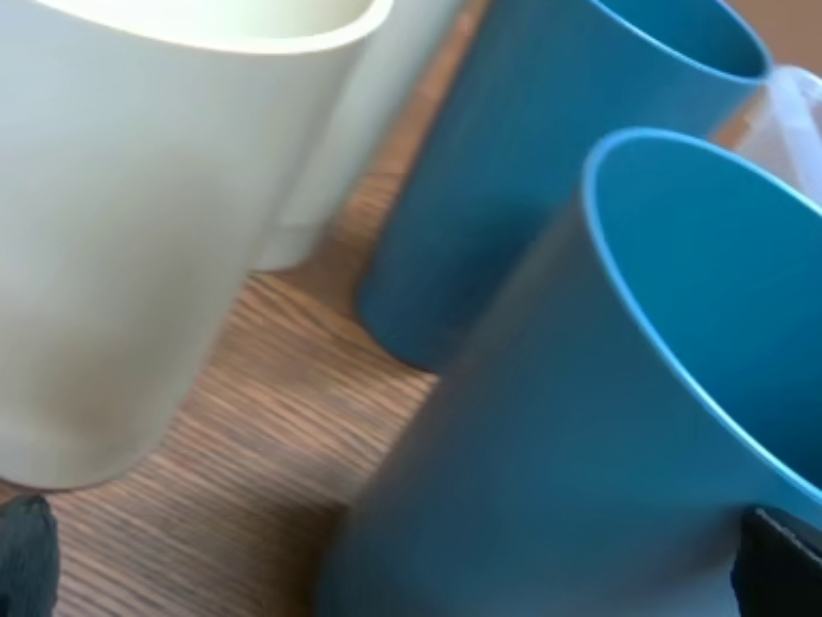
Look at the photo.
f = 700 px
**Measuring x from the photo's centre, increasing to the left, is the dark blue cup @ (609, 50)'s horizontal error negative or positive?**
Negative

**Left or right: which direction should I push the dark blue cup @ (609, 50) to widen its gap from the photo's centre line?**
Right

